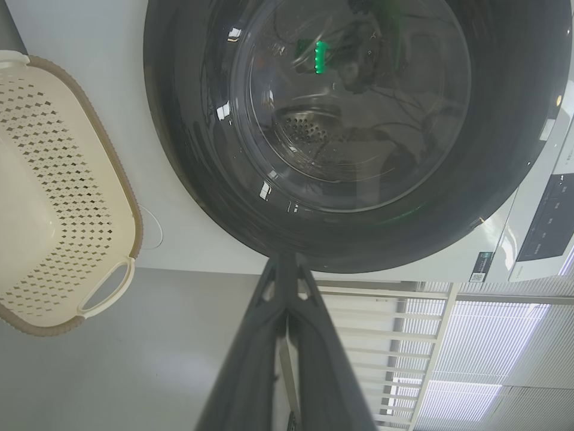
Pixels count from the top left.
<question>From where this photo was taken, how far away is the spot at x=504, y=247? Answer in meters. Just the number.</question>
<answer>0.432</answer>
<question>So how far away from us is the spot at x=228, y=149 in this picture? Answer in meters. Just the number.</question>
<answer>0.392</answer>
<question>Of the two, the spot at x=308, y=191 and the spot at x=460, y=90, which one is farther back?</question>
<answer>spot at x=308, y=191</answer>
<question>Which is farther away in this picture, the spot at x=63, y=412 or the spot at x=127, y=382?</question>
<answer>spot at x=127, y=382</answer>
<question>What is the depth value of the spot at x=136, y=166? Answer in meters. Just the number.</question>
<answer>0.459</answer>
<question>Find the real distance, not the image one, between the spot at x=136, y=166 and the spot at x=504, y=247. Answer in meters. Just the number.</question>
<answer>0.583</answer>
